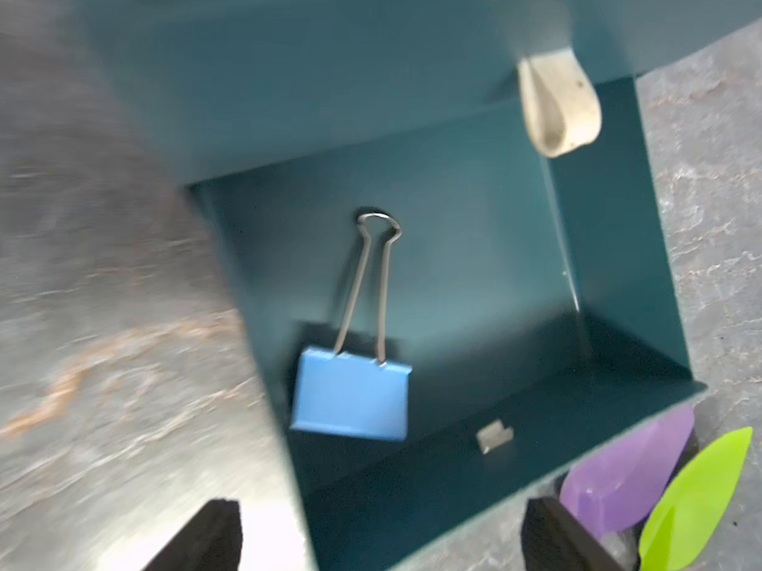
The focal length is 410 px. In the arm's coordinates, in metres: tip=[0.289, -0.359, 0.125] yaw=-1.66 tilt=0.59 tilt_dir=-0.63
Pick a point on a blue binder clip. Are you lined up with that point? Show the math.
Blue binder clip: at (351, 389)
Going straight down, the gripper lands at: (309, 420)
Gap right in the image ≈ 0.019 m
Gap up in the image ≈ 0.010 m
Image right, in the arm's axes = (cos(yaw), sin(yaw)) = (cos(-1.66), sin(-1.66)) = (-0.089, -0.996)
Image up, in the arm's axes = (-sin(yaw), cos(yaw)) = (0.996, -0.089)
Move = gap right · image right + gap up · image up = 0.019 · (-0.089, -0.996) + 0.010 · (0.996, -0.089) = (0.008, -0.020) m
New position = tip + move = (0.289, -0.359) + (0.008, -0.020) = (0.297, -0.379) m
Length of the move = √(0.008² + (-0.020)²) = 0.022 m
Lined up (within 0.02 m)? 0.022 ≥ 0.02, so no
